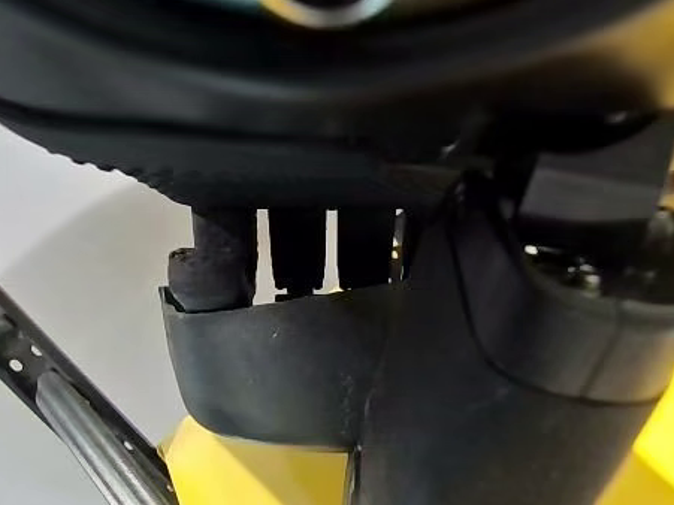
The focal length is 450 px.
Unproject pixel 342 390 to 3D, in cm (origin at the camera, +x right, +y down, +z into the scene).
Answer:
(0.1, 2.9, 9.3)

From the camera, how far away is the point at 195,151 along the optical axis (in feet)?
0.198

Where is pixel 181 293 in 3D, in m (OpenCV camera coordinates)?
(-0.036, 0.010, 0.106)

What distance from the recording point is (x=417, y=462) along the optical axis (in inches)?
2.70

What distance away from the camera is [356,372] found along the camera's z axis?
91mm

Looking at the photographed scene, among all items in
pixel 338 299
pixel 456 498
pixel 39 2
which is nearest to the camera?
pixel 39 2

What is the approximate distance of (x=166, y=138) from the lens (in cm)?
5.9

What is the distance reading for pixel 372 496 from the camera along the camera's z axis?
78mm

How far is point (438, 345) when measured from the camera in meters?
0.064

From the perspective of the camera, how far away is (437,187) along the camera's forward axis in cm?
6.9

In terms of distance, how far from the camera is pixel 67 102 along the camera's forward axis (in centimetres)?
5.7

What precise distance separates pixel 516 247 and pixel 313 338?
1.99 inches

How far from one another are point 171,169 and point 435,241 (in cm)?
3.9

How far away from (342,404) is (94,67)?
0.072m

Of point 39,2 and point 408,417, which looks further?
point 408,417

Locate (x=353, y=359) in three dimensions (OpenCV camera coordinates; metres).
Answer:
(0.004, 0.022, 0.091)

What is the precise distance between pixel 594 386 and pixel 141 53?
66 millimetres

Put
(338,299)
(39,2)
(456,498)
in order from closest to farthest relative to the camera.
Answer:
(39,2)
(456,498)
(338,299)

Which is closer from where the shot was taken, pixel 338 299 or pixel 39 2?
pixel 39 2

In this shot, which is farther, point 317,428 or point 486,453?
point 317,428

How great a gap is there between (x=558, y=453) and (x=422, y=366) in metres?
0.022

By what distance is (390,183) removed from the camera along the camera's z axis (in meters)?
0.069

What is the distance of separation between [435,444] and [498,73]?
0.166 ft
